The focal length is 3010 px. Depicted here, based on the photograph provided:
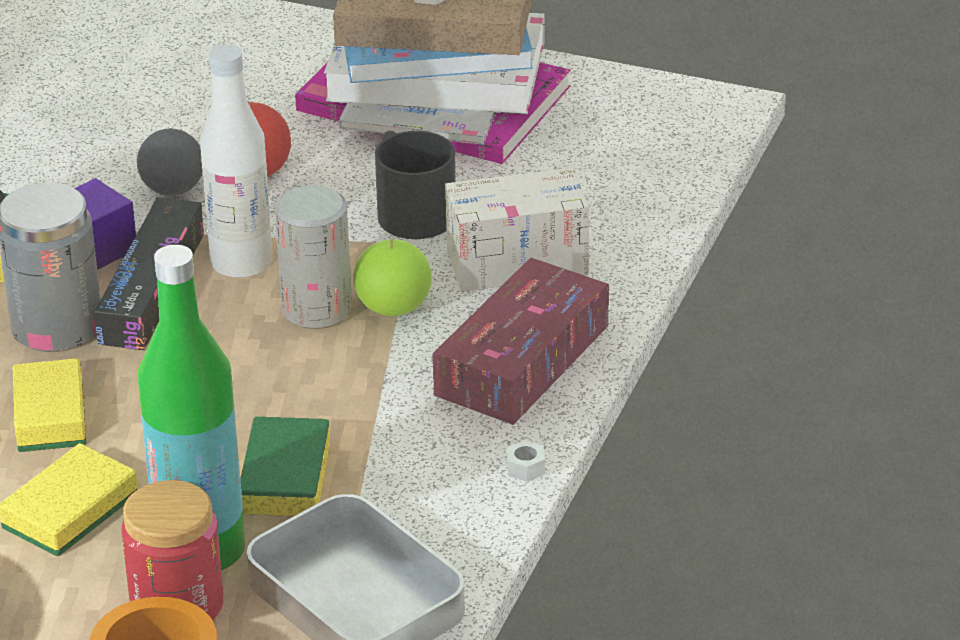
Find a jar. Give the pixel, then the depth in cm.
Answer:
(173,545), 240.1 cm

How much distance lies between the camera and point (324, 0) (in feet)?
15.721

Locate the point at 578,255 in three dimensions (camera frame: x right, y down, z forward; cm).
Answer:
(9.3, -6.1, 284.0)

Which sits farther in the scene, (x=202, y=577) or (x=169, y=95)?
(x=169, y=95)

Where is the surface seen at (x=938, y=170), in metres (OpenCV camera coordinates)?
(0.667, -0.217, 4.373)

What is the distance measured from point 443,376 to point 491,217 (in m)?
0.186

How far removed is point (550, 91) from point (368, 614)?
2.598 feet

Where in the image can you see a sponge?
(68,499)

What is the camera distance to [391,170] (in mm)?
2871

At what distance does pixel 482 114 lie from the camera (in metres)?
3.031

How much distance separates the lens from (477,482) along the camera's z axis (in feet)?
8.569

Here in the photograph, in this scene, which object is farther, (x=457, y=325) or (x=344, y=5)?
(x=344, y=5)

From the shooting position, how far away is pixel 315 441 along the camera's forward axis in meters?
2.616

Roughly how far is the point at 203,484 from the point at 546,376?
384mm

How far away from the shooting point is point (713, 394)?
395.6 centimetres

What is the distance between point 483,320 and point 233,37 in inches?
25.30

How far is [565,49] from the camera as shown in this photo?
183.46 inches

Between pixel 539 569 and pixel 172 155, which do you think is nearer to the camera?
pixel 172 155

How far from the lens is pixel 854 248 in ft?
13.840
